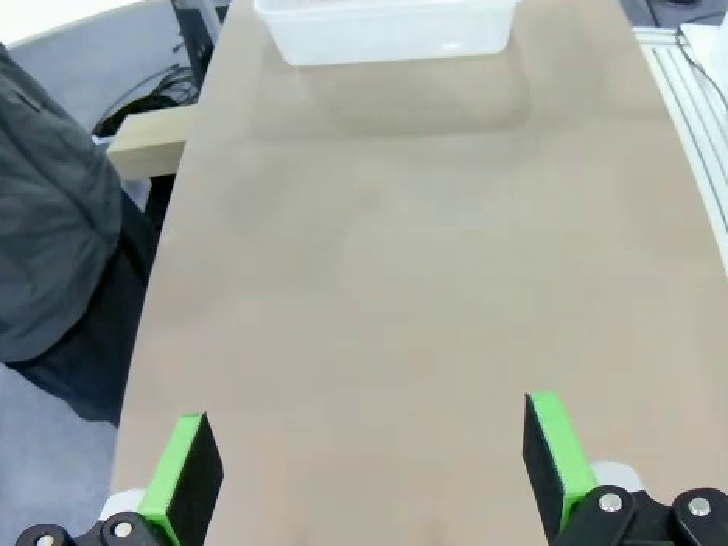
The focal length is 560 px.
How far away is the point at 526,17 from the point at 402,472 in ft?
2.010

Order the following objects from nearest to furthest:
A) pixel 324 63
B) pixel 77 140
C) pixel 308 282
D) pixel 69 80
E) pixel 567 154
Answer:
1. pixel 308 282
2. pixel 567 154
3. pixel 77 140
4. pixel 324 63
5. pixel 69 80

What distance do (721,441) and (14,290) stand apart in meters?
0.760

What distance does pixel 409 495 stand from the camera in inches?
17.19

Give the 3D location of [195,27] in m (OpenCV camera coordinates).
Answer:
(-0.538, -0.780, 1.627)

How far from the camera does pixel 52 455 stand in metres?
1.484

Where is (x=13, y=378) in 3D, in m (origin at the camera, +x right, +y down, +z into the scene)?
(-1.181, 0.363, 1.630)

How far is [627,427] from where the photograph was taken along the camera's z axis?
437mm

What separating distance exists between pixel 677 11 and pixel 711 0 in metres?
0.272

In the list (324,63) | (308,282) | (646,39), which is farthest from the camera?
(646,39)

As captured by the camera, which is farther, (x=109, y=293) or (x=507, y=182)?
(x=109, y=293)

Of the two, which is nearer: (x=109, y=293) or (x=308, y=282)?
(x=308, y=282)

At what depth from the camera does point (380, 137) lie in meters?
0.629

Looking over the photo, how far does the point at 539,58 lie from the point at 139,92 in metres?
2.004

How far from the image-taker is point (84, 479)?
4.726 feet

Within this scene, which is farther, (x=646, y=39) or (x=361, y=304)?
(x=646, y=39)

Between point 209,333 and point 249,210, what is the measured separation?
146 mm

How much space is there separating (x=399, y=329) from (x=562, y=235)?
188mm

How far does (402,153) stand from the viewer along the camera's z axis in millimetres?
613

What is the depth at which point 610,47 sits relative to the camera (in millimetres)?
664

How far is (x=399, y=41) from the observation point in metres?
0.654

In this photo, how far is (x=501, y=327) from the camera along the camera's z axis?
500mm

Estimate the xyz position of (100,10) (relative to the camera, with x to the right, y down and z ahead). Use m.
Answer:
(-0.495, -0.490, 0.898)
